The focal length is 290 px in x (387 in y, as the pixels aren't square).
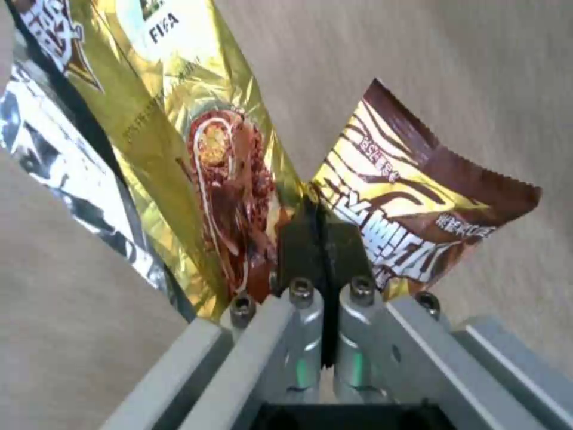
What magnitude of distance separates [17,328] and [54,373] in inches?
1.25

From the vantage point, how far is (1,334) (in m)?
0.18

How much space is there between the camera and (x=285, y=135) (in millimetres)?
219

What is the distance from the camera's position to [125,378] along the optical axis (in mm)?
189

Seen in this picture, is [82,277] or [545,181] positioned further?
[545,181]

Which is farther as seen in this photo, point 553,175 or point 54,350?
point 553,175

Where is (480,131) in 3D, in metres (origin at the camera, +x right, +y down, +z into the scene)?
(0.152, -0.051, 0.229)

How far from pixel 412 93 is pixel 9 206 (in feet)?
0.98

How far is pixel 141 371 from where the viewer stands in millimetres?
191

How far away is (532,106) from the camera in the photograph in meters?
0.24

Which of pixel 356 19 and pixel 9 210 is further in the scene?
pixel 356 19

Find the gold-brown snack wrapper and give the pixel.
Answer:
(382, 209)

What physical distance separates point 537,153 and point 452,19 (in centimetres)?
10.7

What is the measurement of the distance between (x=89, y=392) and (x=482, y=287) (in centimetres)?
27.6

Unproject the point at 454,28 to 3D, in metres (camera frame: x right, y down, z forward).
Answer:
(0.141, -0.119, 0.244)

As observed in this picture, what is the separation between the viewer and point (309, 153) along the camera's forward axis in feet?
0.72

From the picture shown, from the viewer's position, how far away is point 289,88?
8.87 inches

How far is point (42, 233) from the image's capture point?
19.5 centimetres
